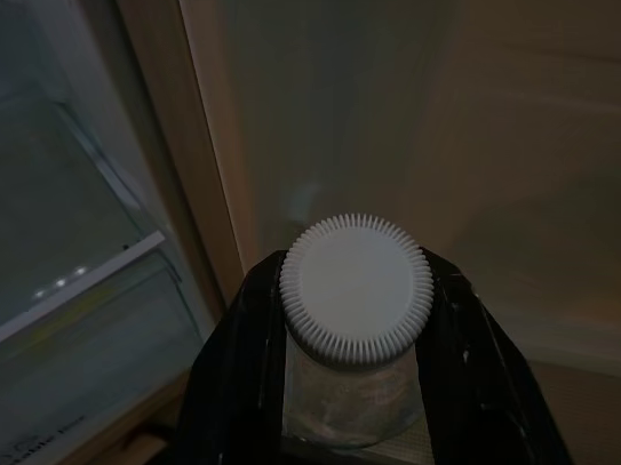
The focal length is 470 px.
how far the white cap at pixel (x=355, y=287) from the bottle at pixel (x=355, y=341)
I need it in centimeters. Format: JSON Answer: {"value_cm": 1.0}
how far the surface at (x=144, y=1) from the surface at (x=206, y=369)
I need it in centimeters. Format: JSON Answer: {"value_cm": 13.8}
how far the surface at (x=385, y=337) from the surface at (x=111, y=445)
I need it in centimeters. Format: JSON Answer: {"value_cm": 50.7}
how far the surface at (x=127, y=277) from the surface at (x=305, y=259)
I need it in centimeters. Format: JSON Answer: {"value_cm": 33.7}
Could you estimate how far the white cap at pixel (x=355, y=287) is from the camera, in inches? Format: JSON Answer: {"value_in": 3.3}
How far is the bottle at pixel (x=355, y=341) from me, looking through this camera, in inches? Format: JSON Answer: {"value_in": 3.2}
